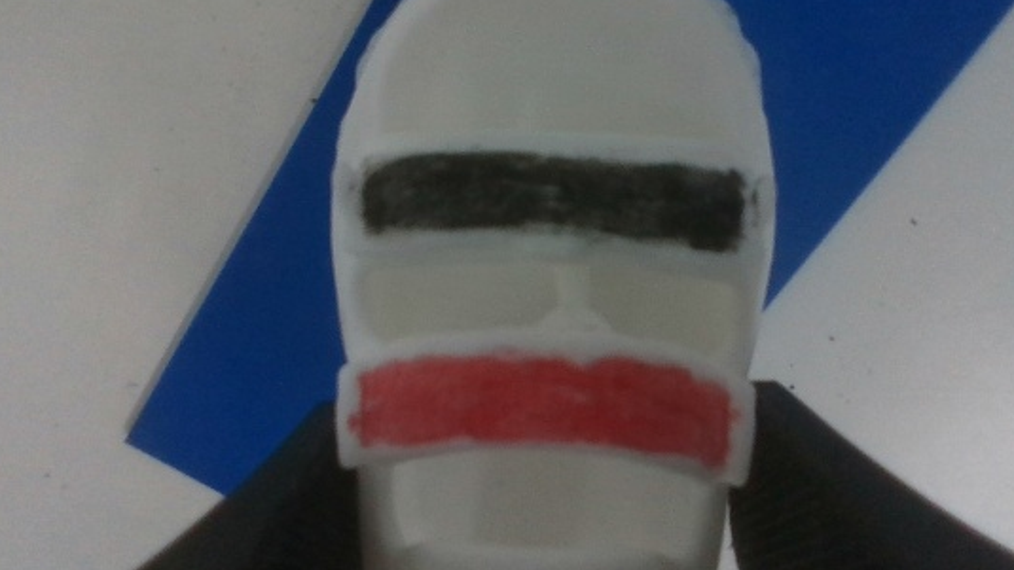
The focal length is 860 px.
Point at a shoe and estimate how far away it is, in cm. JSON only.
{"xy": [554, 264], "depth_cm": 9.0}
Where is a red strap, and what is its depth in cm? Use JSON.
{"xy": [544, 406], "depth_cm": 8.7}
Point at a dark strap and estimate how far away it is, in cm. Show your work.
Pixel: (554, 203)
Opposite edges: (362, 188), (743, 209)
Size in pixels = sqrt((743 - 362)^2 + (209 - 188)^2) = 382 px
True size: about 4.3 cm
Distance from the camera = focal length * true size / size in pixels = 860 * 4.3 / 382 = 9.7 cm
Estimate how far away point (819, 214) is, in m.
0.180
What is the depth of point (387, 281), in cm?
9.4
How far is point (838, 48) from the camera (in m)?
0.171
